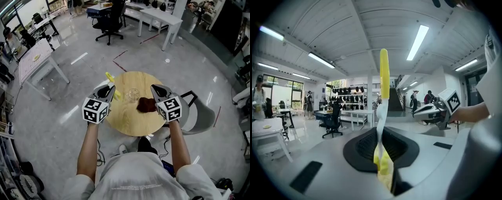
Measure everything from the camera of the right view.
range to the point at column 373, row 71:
313 cm.
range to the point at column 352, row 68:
290 cm.
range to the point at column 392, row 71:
295 cm.
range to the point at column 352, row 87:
282 cm.
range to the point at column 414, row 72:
269 cm.
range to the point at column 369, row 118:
296 cm.
